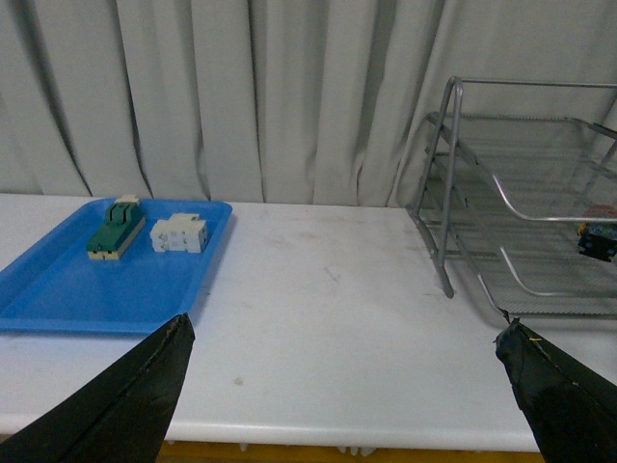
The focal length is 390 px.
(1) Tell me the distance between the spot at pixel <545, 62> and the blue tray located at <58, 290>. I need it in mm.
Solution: 793 millimetres
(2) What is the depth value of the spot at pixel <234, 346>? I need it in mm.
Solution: 442 millimetres
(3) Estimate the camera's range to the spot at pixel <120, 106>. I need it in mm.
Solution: 652 millimetres
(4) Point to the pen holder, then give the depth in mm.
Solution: The camera can't see the pen holder from here.
